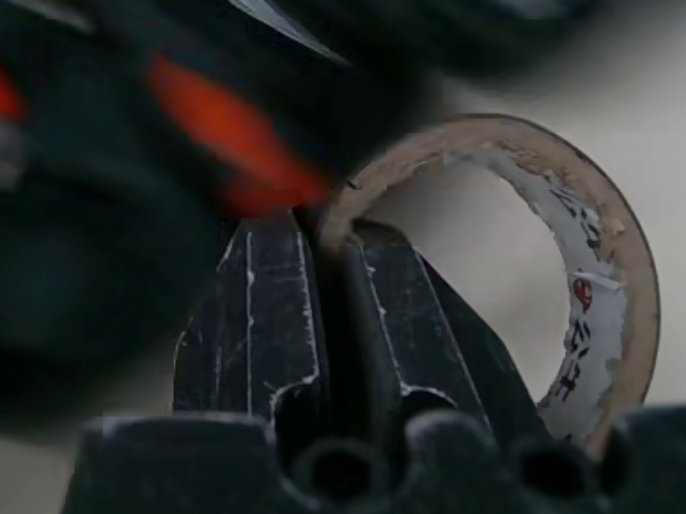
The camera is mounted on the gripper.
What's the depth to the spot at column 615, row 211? 9.2 cm.
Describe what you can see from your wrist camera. My dark gripper fingers reach up from the bottom of the view, with a roll of tape behind them and to the right on a pale surface. A blurry, dark object with bright orange-red patches fills much of the upper left.
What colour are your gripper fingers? Black
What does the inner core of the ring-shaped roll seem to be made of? Cardboard or paper
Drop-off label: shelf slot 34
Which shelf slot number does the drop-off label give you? Slot 34
